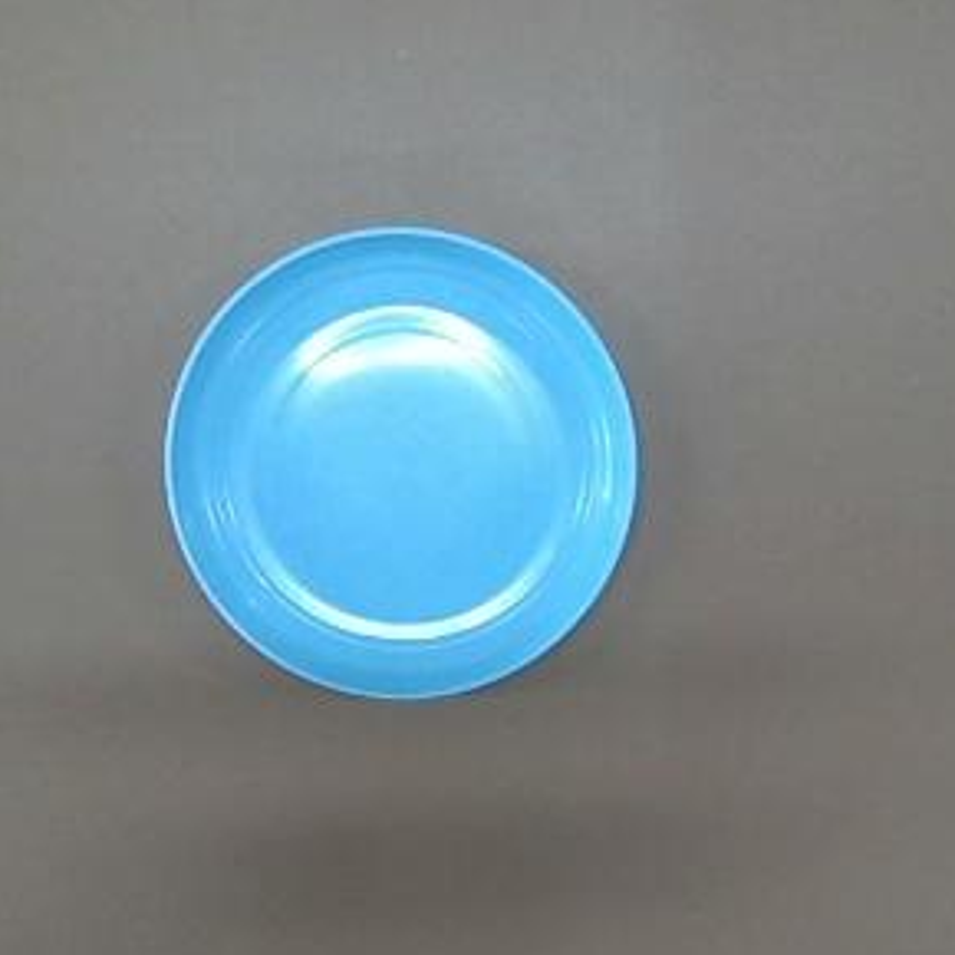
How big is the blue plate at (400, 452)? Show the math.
Real size ≈ 19.6 cm
Opposite edges: (400, 228), (400, 696)
Size in the image = 696 − 228 = 468 px
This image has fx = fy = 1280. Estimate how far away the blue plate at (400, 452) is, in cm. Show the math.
Distance = focal length × real size ÷ size in the image = 1280 × 19.6 ÷ 468 = 53.6 cm
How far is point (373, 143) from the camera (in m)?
0.535
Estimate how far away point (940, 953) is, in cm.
60.6
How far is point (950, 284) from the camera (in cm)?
55.2
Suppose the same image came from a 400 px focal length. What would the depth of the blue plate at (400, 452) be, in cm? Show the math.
Distance = focal length × real size ÷ size in the image = 400 × 19.6 ÷ 468 = 16.8 cm
